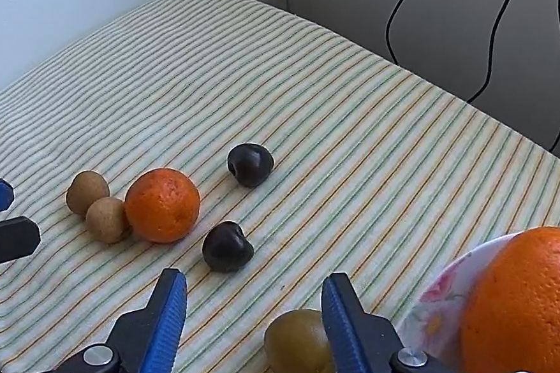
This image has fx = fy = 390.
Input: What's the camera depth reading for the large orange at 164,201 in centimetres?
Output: about 18.5 cm
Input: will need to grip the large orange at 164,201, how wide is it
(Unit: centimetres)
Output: about 3.7 cm
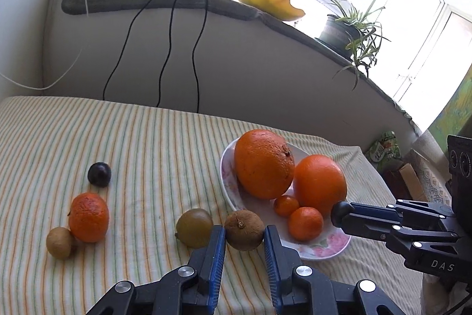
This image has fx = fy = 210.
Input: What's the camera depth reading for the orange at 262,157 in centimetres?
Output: about 18.7 cm
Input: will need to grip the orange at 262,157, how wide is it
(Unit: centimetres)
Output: about 5.9 cm
